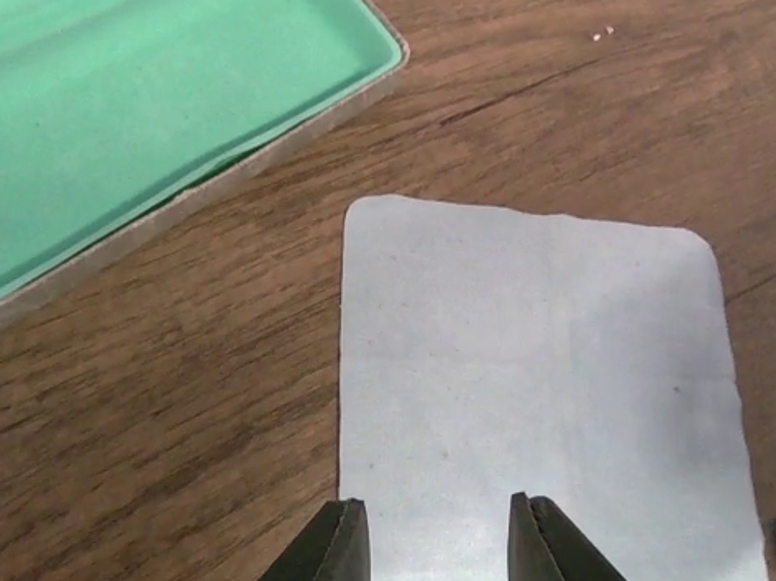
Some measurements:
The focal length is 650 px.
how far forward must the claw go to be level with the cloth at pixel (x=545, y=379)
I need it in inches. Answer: 4.0 inches
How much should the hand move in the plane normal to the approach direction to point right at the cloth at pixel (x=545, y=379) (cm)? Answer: right: 3.3 centimeters; down: 3.5 centimeters
